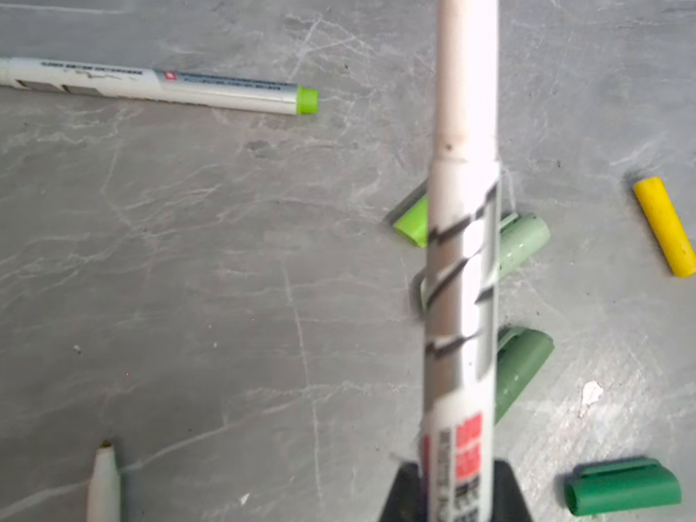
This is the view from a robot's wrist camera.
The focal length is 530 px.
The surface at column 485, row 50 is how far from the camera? 6.3 centimeters.
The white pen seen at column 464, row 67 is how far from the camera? 6.2 centimeters.
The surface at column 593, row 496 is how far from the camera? 18.9 centimeters.
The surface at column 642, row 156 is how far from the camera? 21.8 centimeters.
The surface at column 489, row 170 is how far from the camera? 6.6 centimeters.
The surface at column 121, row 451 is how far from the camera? 19.5 centimeters.
